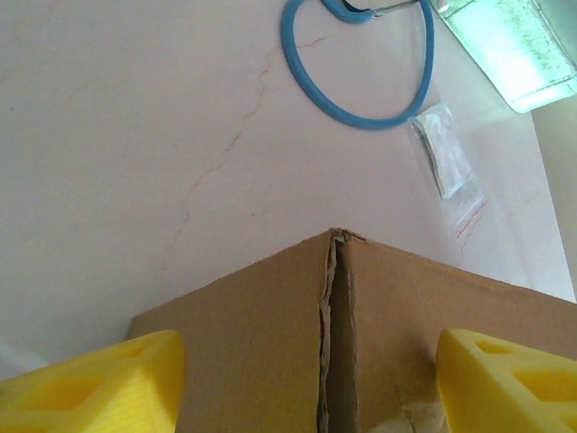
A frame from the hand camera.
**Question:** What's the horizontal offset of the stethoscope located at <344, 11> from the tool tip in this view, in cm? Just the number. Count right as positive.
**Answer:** 3.1

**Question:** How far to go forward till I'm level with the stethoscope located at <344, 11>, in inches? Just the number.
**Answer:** 12.0

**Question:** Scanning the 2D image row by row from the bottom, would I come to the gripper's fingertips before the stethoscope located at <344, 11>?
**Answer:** yes

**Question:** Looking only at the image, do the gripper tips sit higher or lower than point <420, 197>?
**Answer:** lower

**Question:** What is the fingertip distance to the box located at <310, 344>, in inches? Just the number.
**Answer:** 0.3

